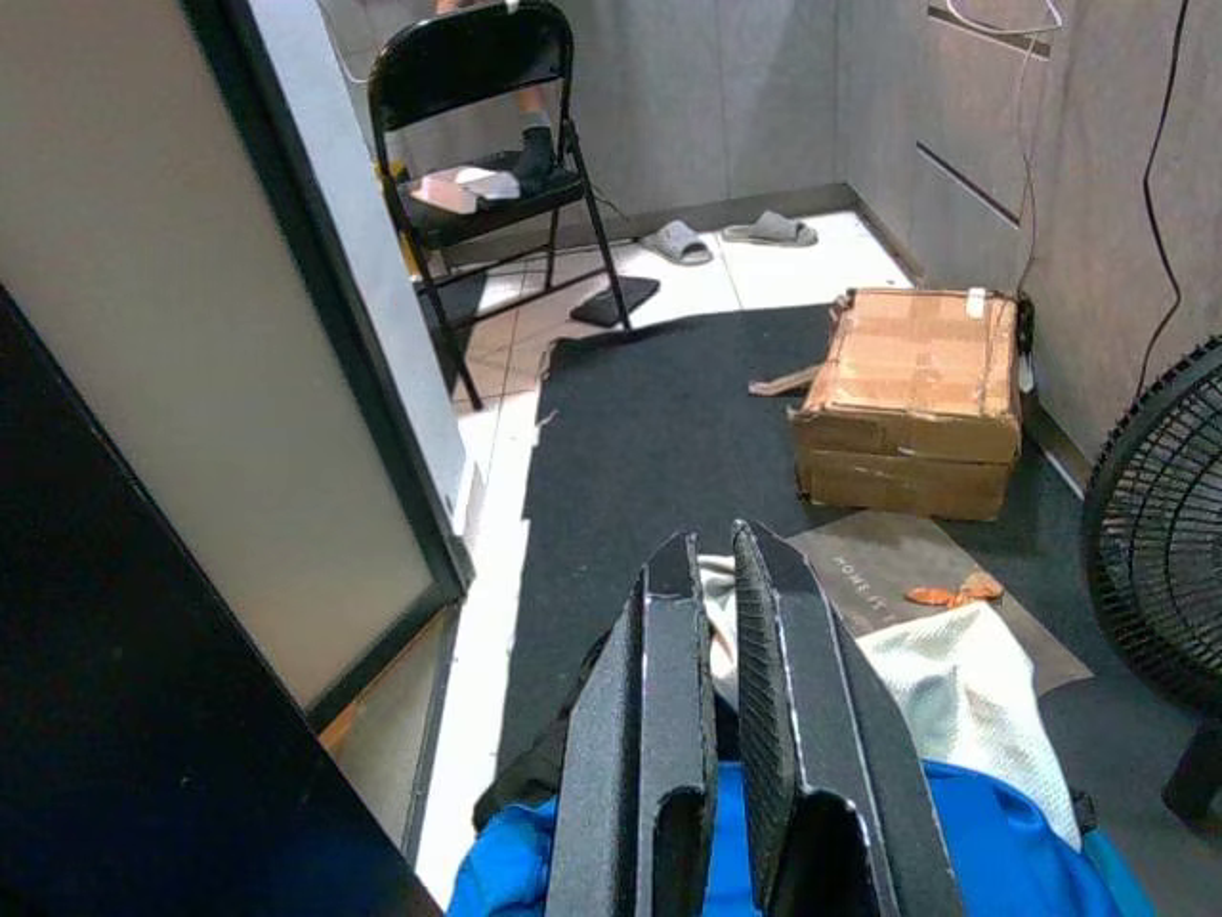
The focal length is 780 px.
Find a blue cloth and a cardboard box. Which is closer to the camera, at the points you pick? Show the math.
Blue cloth: pixel (1012, 864), depth ≈ 30.2 cm
Cardboard box: pixel (905, 425), depth ≈ 112.3 cm
Comparison: 30.2 < 112.3
Closer: blue cloth
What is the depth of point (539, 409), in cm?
162.5
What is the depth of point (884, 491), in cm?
122.1
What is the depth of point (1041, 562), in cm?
112.7
